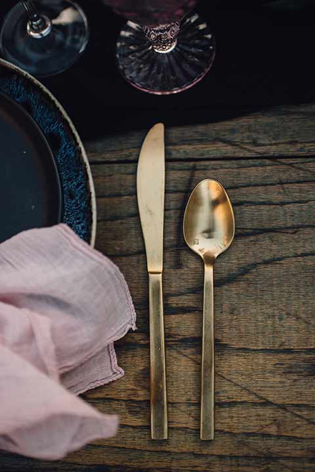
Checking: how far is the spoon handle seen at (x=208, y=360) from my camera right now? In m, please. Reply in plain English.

It's 0.560 metres away.

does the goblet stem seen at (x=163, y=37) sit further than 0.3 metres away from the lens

yes

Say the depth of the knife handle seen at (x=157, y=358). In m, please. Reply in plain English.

I'd estimate 0.565 metres.

